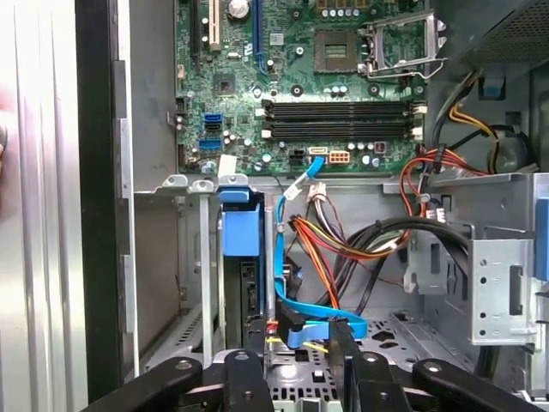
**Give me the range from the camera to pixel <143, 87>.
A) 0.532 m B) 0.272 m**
B)

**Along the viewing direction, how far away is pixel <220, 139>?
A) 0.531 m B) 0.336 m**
B)

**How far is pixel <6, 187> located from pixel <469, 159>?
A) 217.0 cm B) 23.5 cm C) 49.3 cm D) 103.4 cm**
C)

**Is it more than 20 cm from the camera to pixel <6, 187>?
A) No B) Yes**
B)

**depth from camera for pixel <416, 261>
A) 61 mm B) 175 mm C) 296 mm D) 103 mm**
C)

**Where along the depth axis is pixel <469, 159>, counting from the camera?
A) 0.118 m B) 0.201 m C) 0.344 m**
C)

